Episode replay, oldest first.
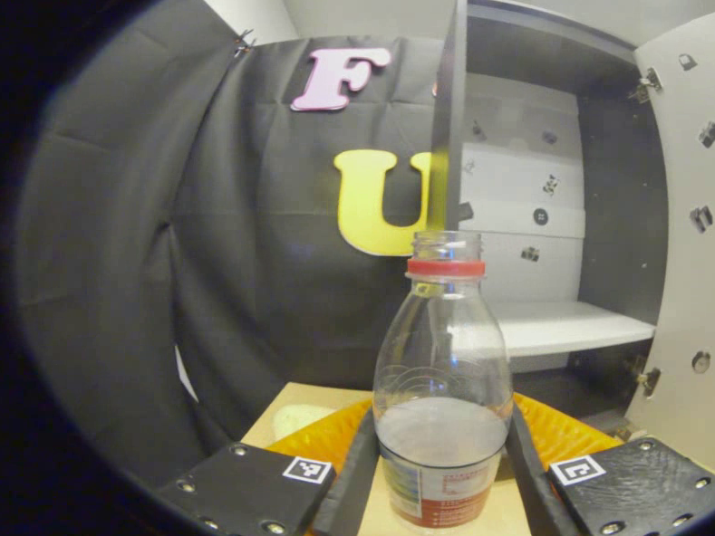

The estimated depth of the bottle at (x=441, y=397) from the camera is 9 centimetres.
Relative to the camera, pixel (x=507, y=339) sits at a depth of 34 centimetres.
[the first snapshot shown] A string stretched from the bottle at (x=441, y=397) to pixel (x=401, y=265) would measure 67 centimetres.
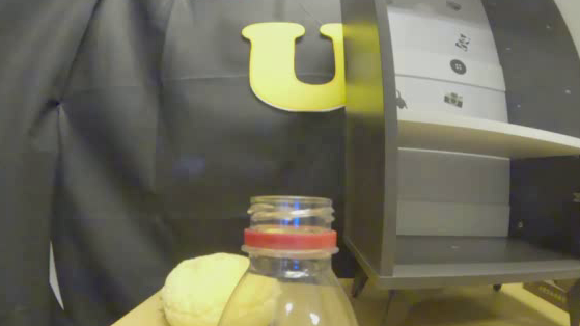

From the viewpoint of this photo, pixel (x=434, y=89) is 68 centimetres away.
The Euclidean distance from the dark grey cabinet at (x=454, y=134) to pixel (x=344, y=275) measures 52 centimetres.
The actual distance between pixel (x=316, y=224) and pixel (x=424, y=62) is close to 71 centimetres.
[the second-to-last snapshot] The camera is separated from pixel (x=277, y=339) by 79 centimetres.
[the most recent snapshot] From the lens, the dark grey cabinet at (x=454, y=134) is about 43 centimetres away.
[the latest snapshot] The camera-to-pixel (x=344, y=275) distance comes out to 78 centimetres.
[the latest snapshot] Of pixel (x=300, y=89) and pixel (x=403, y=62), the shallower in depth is pixel (x=403, y=62).
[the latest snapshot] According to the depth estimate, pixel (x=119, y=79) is 81 centimetres from the camera.
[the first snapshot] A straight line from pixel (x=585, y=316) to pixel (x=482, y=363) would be 49 centimetres long.
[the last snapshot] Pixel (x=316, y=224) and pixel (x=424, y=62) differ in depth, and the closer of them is pixel (x=316, y=224).
